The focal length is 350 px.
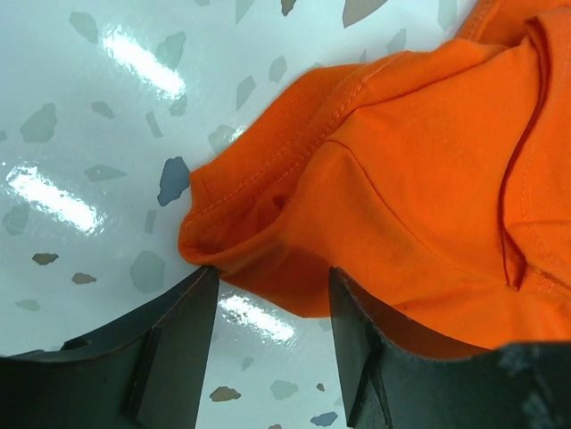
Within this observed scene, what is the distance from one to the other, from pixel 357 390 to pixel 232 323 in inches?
3.58

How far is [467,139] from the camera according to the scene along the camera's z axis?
0.511 ft

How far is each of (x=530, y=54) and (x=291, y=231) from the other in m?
0.130

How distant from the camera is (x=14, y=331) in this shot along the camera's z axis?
5.59 inches

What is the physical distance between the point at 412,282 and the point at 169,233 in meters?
0.119

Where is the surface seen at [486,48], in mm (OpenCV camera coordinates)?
(85, -73, 150)

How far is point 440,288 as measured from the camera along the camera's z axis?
7.18 inches

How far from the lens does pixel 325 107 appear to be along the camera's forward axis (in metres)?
0.146

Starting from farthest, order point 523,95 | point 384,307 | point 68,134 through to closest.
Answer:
point 523,95 → point 68,134 → point 384,307

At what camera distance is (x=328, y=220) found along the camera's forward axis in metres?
0.151

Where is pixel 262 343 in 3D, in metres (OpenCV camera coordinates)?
(-0.014, 0.064, 0.175)

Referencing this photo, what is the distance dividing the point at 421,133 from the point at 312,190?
0.181 ft

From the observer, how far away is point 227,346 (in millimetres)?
170

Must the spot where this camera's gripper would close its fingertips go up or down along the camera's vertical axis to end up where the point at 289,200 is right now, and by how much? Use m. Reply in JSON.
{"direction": "up", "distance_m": 0.031}

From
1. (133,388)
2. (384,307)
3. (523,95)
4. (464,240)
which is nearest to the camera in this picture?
(133,388)

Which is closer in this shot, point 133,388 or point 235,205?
point 133,388

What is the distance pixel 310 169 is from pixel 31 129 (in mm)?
108

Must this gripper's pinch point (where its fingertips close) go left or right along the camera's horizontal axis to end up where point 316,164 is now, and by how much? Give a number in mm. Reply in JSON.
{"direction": "right", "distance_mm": 19}

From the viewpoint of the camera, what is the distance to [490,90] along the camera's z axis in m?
0.151

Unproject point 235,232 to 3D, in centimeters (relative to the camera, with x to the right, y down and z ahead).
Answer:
(-2.5, 0.7, 15.5)

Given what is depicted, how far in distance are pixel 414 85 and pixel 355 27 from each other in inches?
1.56

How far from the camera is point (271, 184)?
0.153m

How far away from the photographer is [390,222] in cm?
15.7

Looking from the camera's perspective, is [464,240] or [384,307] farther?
[464,240]

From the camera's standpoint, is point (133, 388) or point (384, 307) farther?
point (384, 307)

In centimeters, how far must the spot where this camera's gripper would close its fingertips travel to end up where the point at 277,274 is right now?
1.0

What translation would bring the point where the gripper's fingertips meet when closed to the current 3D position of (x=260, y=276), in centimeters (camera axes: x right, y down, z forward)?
(-0.6, 0.2, 1.0)
